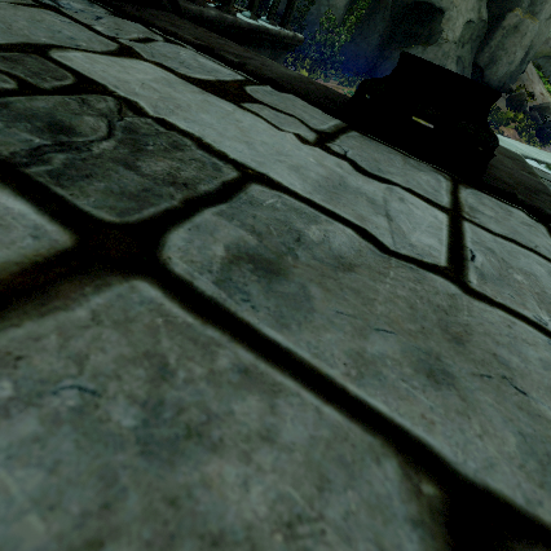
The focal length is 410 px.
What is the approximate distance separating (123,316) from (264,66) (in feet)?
7.34

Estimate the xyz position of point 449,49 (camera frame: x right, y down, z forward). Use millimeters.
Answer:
(6150, -8039, 14282)

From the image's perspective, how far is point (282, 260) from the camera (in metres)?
0.78

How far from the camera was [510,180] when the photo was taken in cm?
223

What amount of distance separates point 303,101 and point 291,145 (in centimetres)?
83

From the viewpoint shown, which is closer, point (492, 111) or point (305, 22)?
point (305, 22)

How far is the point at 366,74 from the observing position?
15.6 meters

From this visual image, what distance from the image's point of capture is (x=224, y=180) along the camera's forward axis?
93 cm

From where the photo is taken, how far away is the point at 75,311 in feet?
1.60

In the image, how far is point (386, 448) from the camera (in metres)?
0.52

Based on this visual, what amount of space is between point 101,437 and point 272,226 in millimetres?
541

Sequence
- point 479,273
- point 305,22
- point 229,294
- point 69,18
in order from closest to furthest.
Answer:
point 229,294, point 479,273, point 69,18, point 305,22

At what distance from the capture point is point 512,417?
0.68 metres

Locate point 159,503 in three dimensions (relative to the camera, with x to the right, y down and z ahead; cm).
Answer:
(-10, 19, 37)

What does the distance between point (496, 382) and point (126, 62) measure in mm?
1496

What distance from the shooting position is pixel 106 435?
396mm

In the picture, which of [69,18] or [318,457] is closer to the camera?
[318,457]

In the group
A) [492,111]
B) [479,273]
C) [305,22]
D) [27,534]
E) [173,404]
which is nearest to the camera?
[27,534]

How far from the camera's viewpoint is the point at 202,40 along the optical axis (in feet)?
7.45

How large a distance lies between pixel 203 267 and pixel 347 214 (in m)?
0.52

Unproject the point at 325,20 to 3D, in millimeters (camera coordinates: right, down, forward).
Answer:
(1846, -9499, 14520)

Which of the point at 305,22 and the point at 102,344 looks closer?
the point at 102,344

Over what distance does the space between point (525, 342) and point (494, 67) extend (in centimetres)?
1994
